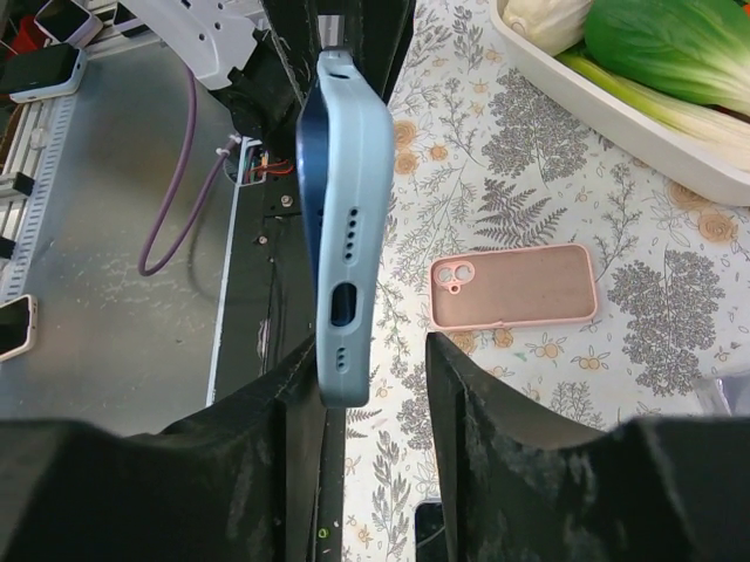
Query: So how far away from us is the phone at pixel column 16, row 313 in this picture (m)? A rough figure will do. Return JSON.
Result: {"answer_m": 0.61}
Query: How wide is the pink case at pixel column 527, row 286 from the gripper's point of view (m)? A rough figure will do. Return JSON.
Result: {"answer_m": 0.08}
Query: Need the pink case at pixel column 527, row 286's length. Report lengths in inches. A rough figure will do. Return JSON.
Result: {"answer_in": 6}
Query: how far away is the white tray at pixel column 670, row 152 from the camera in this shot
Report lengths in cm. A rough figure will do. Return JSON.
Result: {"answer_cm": 38}
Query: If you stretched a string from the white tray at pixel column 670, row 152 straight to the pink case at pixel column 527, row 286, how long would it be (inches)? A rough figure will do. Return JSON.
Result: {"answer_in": 6}
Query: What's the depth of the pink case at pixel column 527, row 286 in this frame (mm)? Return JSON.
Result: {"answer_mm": 435}
